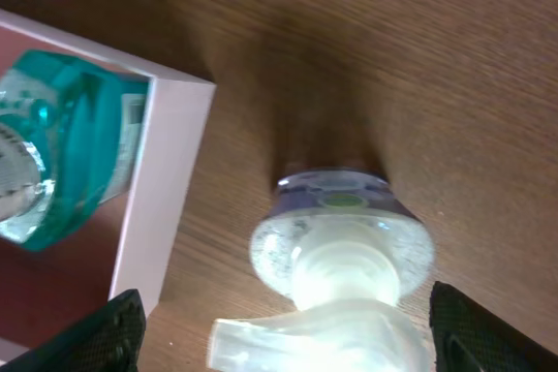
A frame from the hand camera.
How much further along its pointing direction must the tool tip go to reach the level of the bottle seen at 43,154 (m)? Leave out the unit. 0.034
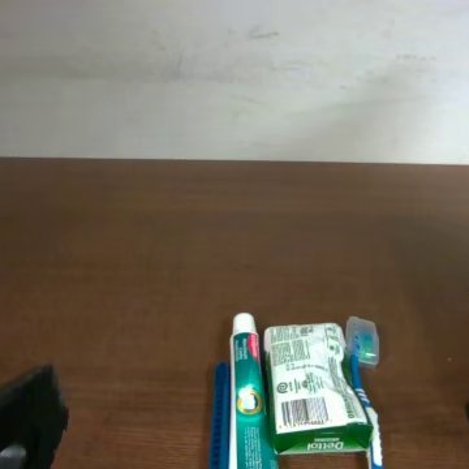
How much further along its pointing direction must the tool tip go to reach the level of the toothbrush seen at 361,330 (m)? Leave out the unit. 0.186
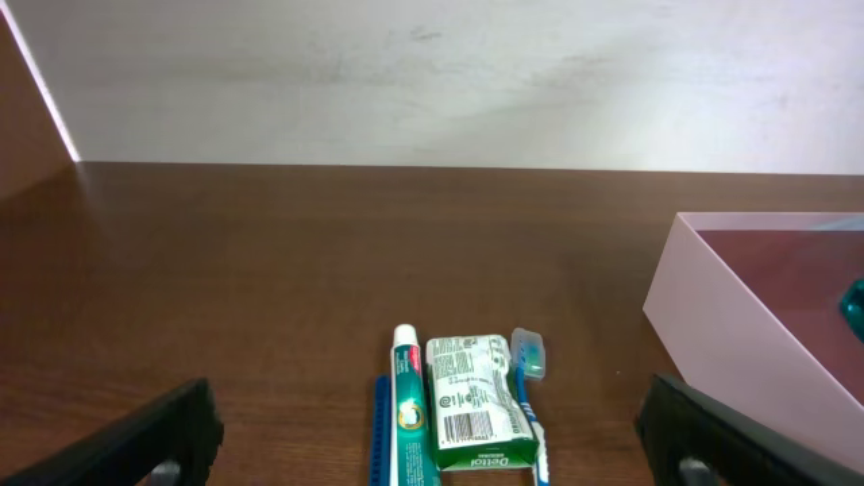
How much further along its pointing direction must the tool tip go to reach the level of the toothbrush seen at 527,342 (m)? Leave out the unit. 0.186
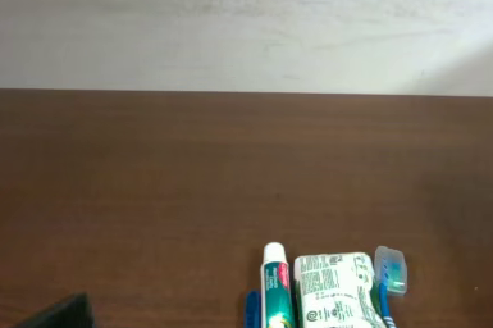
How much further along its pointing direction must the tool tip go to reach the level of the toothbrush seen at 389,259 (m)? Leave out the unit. 0.186
